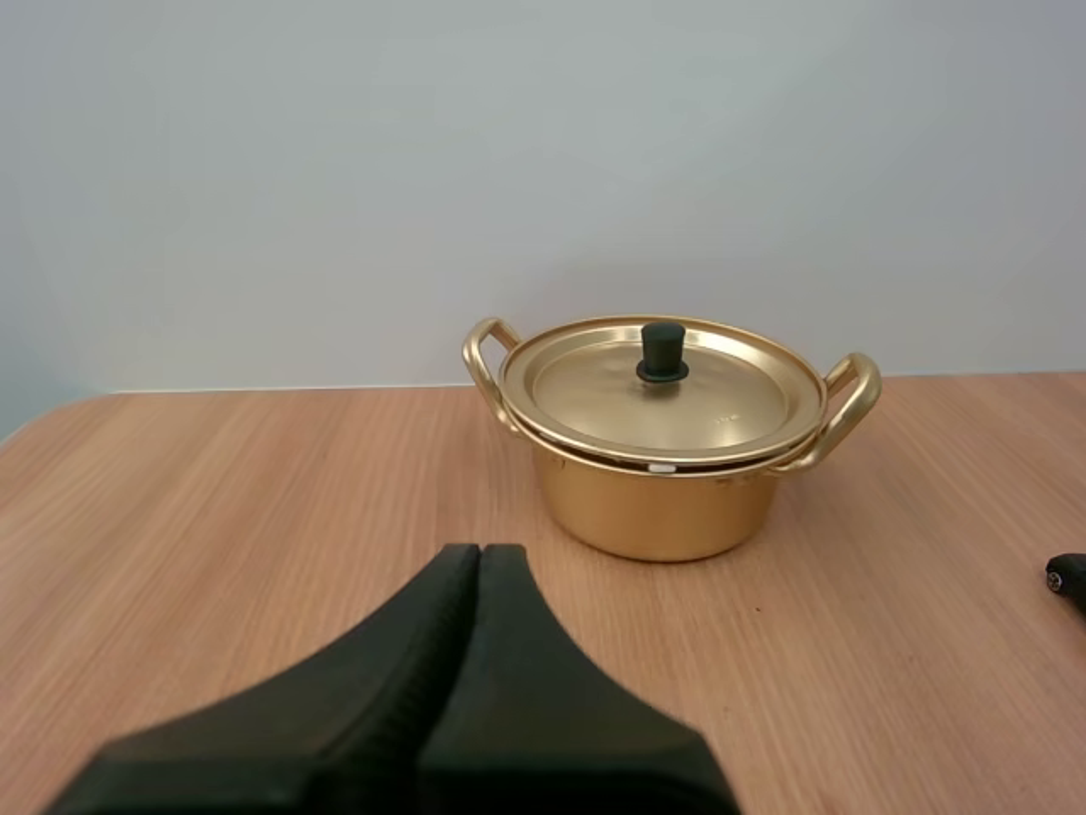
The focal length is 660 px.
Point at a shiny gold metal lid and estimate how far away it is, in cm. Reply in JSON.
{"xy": [681, 391], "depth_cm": 33.4}
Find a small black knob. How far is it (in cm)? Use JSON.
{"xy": [662, 338], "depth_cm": 33.0}
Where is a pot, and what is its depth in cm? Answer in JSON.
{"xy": [666, 425], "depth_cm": 30.9}
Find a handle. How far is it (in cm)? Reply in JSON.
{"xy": [492, 326], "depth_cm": 38.0}
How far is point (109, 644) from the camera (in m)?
0.292
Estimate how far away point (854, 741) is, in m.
0.246
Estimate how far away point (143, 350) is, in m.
0.484
